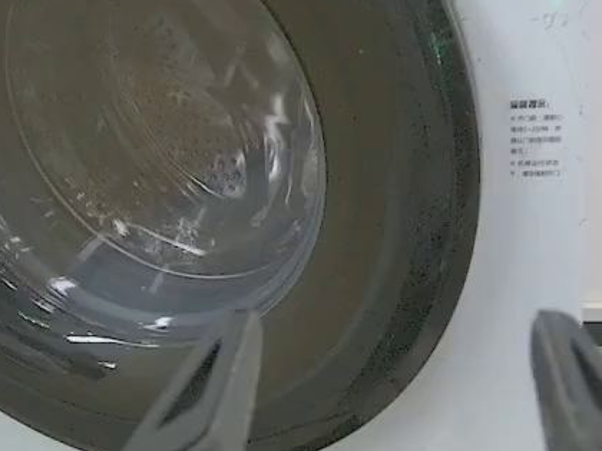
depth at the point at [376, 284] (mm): 427
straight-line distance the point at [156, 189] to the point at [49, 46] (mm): 122
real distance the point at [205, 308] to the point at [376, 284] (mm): 178
